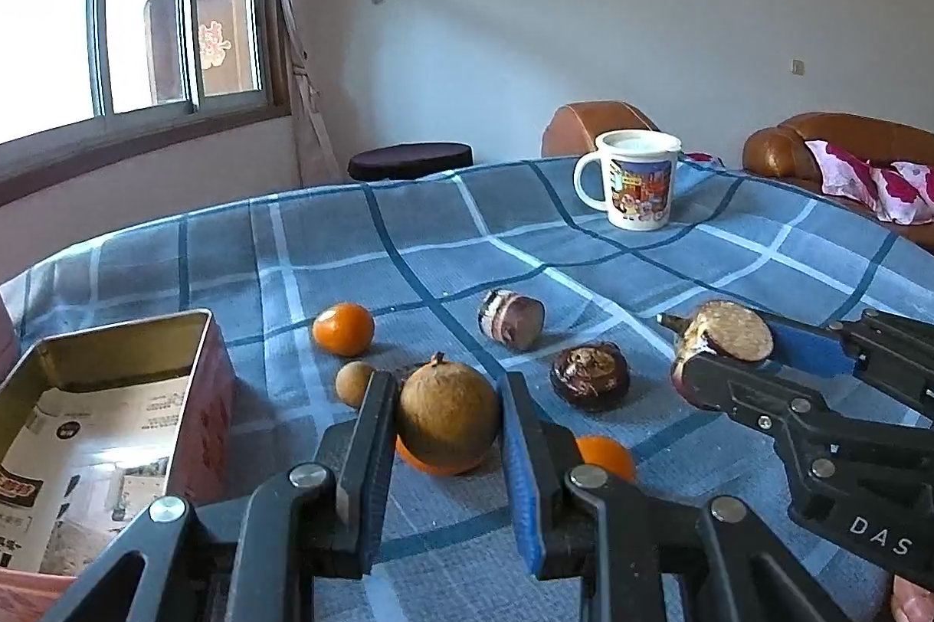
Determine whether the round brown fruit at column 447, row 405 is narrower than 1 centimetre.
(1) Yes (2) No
(2)
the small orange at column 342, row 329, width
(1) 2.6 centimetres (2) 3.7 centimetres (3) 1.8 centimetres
(2)
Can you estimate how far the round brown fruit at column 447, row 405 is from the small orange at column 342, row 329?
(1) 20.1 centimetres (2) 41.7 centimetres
(1)
